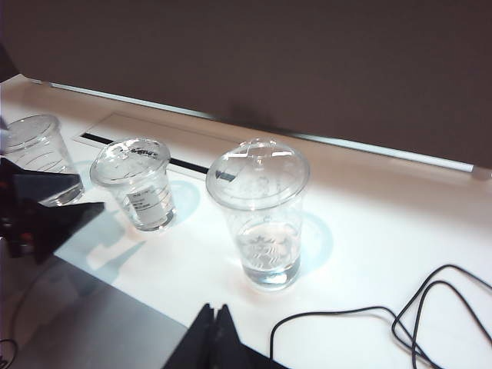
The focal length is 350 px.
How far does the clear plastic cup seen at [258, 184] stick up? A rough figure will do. It's 15 centimetres tall.
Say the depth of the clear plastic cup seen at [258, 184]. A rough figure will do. 30 centimetres from the camera.
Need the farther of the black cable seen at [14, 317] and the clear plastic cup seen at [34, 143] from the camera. The clear plastic cup is further away.
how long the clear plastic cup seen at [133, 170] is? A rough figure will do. 12 centimetres or so.
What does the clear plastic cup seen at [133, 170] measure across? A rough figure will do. Around 8 centimetres across.
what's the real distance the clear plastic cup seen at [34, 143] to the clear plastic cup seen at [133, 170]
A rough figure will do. Roughly 16 centimetres.
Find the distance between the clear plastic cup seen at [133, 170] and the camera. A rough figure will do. The depth is 42 centimetres.
